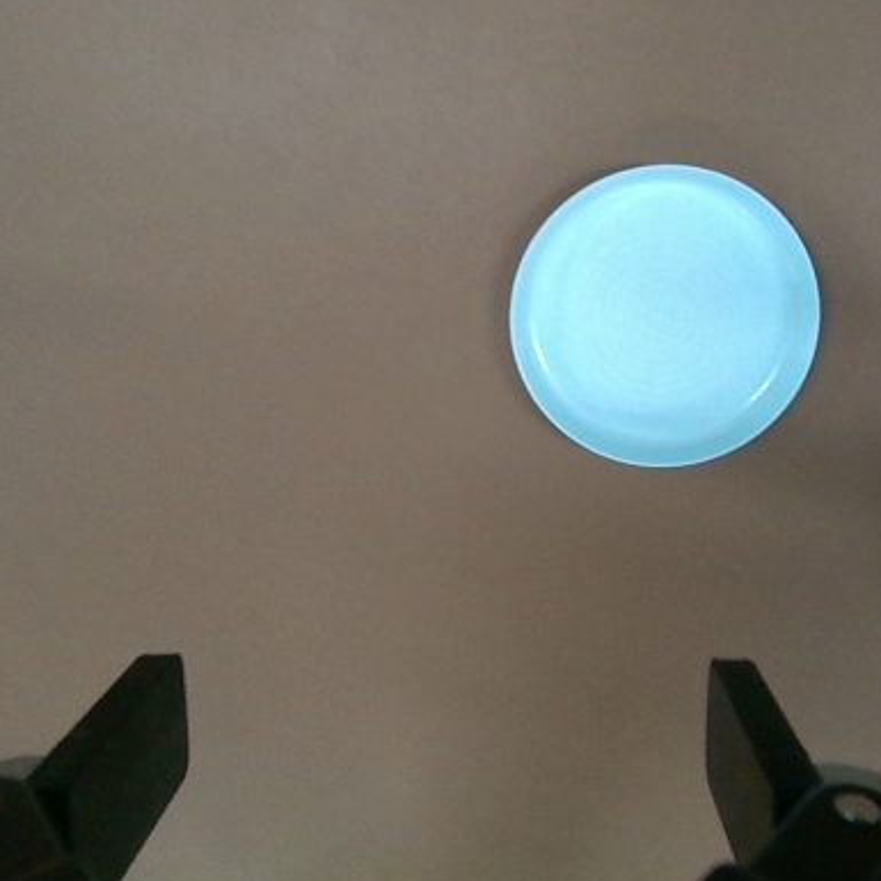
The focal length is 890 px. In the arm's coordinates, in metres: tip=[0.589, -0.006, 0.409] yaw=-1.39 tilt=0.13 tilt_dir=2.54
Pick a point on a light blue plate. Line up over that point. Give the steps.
Light blue plate: pixel (664, 305)
Where the gripper would land: (544, 356)
Error right in the image ≈ 0.075 m
Error up in the image ≈ 0.032 m
Image right, in the arm's axes = (cos(yaw), sin(yaw)) = (cos(-1.39), sin(-1.39)) = (0.180, -0.984)
Image up, in the arm's axes = (-sin(yaw), cos(yaw)) = (0.984, 0.180)
Move = error right × image right + error up × image up = 0.075 × (0.180, -0.984) + 0.032 × (0.984, 0.180) = (0.045, -0.068) m
Goal = tip + move = (0.589, -0.006) + (0.045, -0.068) = (0.634, -0.074) m
Distance to move = √(0.045² + (-0.068)²) = 0.082 m
Lined up to begin with (within 0.02 m)? 0.082 ≥ 0.02, so no
